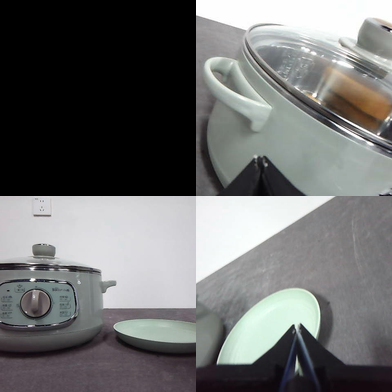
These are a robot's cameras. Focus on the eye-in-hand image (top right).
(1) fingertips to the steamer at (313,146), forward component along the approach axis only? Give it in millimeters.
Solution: 48 mm.
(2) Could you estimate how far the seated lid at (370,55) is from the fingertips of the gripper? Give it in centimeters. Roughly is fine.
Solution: 16 cm.
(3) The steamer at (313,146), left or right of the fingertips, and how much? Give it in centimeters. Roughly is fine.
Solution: Right: 4 cm.
